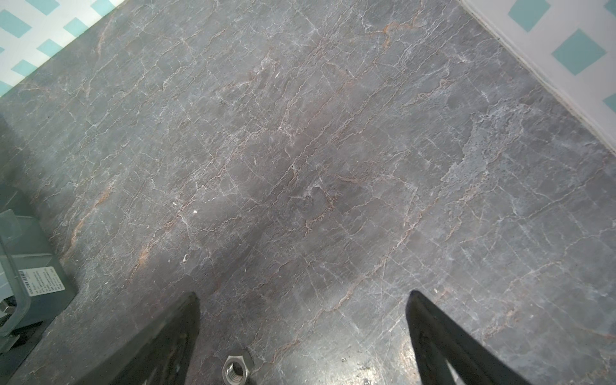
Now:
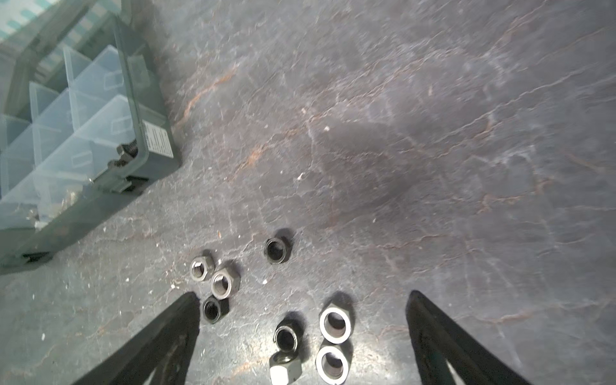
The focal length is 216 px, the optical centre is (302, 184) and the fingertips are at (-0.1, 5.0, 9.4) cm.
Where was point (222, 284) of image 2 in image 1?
out of view
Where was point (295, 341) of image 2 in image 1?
out of view
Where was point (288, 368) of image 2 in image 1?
out of view
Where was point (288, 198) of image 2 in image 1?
[179, 280]
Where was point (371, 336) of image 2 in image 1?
[268, 364]
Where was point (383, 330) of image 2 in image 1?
[274, 355]
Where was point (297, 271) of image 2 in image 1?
[201, 341]
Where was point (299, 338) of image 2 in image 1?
out of view
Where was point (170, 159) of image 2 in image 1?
[62, 292]
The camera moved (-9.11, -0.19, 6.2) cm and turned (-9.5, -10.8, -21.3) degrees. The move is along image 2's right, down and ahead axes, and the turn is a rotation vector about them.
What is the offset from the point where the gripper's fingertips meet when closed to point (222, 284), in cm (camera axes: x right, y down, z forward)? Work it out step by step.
In image 1: out of view, so can't triangulate
Estimated depth ≈ 20.6 cm
Right of the camera ≈ -7.7 cm
Down from the camera ≈ 9.0 cm
Offset = (right, down, depth) - fingertips = (-7.7, 9.0, 20.6) - (-0.1, 5.0, 9.4) = (-7.6, 4.0, 11.2) cm
Between the fingers? no
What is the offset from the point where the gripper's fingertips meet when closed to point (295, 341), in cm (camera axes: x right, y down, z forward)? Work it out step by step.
In image 1: out of view, so can't triangulate
Estimated depth ≈ 16.8 cm
Right of the camera ≈ -0.5 cm
Down from the camera ≈ 11.5 cm
Offset = (right, down, depth) - fingertips = (-0.5, 11.5, 16.8) - (-0.1, 5.0, 9.4) = (-0.4, 6.5, 7.4) cm
Between the fingers? no
